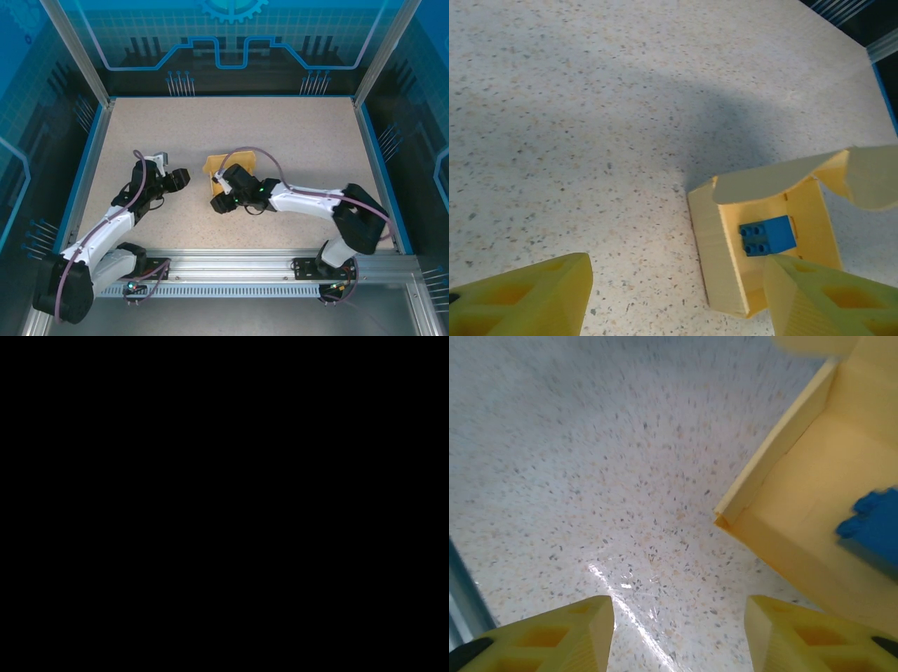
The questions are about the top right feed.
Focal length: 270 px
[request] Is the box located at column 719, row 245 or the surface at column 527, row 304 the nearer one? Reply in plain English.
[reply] In the comparison between the box located at column 719, row 245 and the surface at column 527, row 304, the closer to the camera is the surface at column 527, row 304.
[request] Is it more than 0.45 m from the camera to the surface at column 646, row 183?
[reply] no
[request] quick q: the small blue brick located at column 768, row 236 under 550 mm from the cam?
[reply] yes
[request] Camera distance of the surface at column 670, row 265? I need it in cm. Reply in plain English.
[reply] The surface at column 670, row 265 appears at a camera distance of 22 cm.
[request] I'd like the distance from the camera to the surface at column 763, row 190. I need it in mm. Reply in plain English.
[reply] Along the camera's viewing axis, the surface at column 763, row 190 is 194 mm out.
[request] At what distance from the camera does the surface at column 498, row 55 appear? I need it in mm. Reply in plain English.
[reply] Seen from the camera, the surface at column 498, row 55 lies at a depth of 198 mm.
